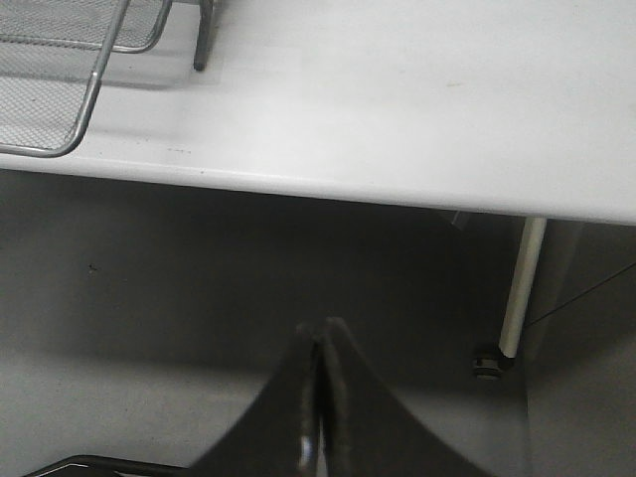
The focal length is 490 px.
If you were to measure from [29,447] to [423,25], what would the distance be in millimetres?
1062

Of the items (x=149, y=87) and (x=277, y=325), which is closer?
(x=149, y=87)

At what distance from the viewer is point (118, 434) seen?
1.01 m

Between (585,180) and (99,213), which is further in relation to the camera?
(99,213)

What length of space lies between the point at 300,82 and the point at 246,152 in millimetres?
92

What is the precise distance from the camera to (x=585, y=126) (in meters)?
0.46

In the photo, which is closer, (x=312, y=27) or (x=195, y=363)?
(x=312, y=27)

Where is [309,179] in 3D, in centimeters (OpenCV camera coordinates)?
(-0.5, -4.2, 42.6)

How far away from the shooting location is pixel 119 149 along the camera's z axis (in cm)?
43.1

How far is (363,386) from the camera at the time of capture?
82 mm

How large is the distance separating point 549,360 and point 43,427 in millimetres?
993

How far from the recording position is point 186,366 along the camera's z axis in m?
1.07

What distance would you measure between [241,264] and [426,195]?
2.636 feet

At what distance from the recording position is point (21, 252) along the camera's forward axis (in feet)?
3.85

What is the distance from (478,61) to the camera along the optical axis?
48.6cm

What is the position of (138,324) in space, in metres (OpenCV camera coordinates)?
(-0.397, 0.219, 1.108)

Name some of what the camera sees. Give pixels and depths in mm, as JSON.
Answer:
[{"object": "white table leg", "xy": [520, 298], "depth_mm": 929}]

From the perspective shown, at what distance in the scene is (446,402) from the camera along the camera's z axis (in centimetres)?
105.4
